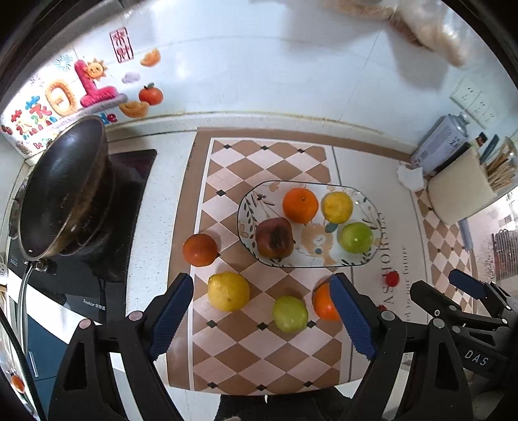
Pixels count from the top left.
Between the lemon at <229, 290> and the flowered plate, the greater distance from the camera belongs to the flowered plate.
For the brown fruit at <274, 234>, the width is 5.2 cm.
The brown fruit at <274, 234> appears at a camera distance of 27.9 cm.
